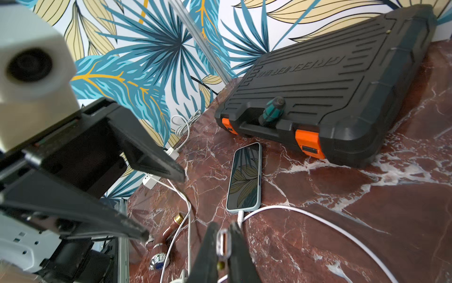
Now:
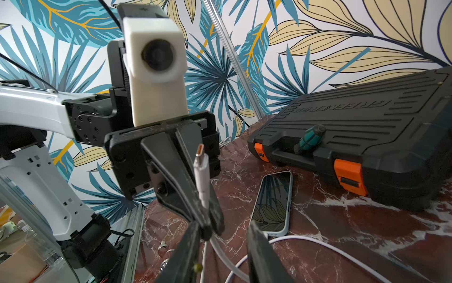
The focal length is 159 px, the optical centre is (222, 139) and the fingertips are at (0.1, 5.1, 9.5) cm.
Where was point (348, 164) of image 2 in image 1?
[307, 134]
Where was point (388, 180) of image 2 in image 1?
[341, 147]
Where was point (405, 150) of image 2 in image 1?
[356, 116]
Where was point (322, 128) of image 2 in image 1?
[281, 100]
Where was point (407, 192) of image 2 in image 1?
[357, 155]
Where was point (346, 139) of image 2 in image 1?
[305, 107]
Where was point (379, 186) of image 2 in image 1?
[334, 152]
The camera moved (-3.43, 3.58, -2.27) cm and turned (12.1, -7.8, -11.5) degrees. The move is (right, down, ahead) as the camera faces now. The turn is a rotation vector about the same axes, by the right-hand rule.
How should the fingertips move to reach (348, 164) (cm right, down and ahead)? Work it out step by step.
Match in image 1: (307, 134)
Lens distortion: small, but non-square pixels can throw off triangulation
Depth ≈ 23.7 cm
Right of the camera ≈ 19.0 cm
Down from the camera ≈ 3.5 cm
Offset = (right, down, depth) − fingertips = (19.0, 3.5, 23.7) − (0.1, 5.1, 9.5) = (18.9, -1.6, 14.2) cm
Would closing now pinch that exact spot? no
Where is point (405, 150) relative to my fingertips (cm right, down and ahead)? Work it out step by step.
Match in image 1: (356, 116)
Lens distortion: small, but non-square pixels can throw off triangulation
Depth ≈ 19.2 cm
Right of the camera ≈ 22.3 cm
Down from the camera ≈ 1.3 cm
Offset = (right, down, depth) − fingertips = (22.3, 1.3, 19.2) − (0.1, 5.1, 9.5) = (22.2, -3.8, 9.7) cm
Would closing now pinch that exact spot? no
